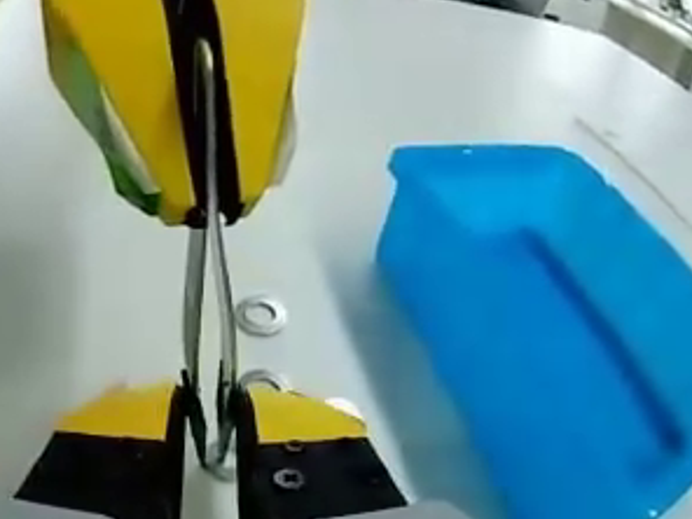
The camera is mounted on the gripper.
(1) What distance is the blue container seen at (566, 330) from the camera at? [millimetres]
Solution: The camera is 219 millimetres from the blue container seen at (566, 330).
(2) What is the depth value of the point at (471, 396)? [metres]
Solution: Estimated at 0.170 metres.
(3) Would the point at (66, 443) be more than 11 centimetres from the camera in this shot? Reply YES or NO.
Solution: NO
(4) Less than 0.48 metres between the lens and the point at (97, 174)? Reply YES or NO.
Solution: YES
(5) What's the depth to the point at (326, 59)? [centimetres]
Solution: 41.4 centimetres, roughly.
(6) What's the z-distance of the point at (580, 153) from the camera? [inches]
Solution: It's about 15.3 inches away.
